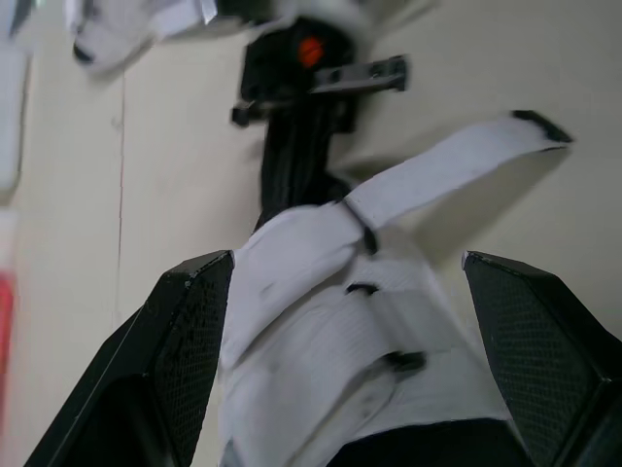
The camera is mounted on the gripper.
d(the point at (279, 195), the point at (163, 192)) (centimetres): 16.7
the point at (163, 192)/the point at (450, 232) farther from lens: point at (163, 192)
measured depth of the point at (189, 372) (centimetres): 7.0
